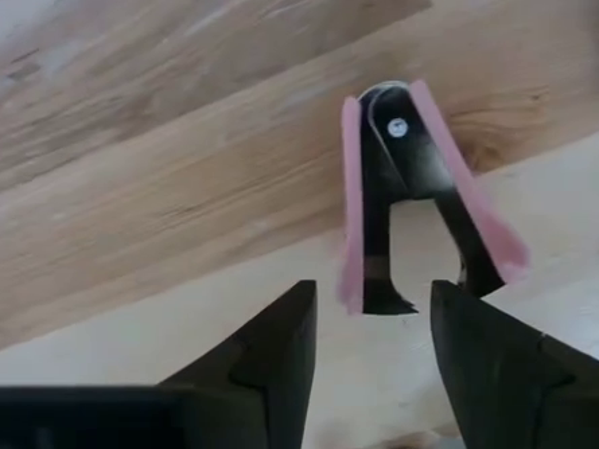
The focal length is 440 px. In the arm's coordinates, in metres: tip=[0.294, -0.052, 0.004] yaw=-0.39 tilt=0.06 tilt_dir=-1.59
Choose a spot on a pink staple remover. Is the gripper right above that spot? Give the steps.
Pink staple remover: pixel (404, 161)
Where the gripper would land: (376, 297)
Error right in the image: about 0.006 m
Error up in the image: about 0.034 m
Image right, in the arm's axes = (cos(yaw), sin(yaw)) = (cos(-0.39), sin(-0.39)) = (0.925, -0.380)
Image up, in the arm's axes = (-sin(yaw), cos(yaw)) = (0.380, 0.925)
Move = error right * image right + error up * image up = 0.006 * (0.925, -0.380) + 0.034 * (0.380, 0.925) = (0.018, 0.029) m
Target = tip + move = (0.294, -0.052) + (0.018, 0.029) = (0.312, -0.023) m
Distance to move = sqrt(0.018^2 + 0.029^2) = 0.034 m
Lined up (within 0.02 m)? 0.034 >= 0.02, so no
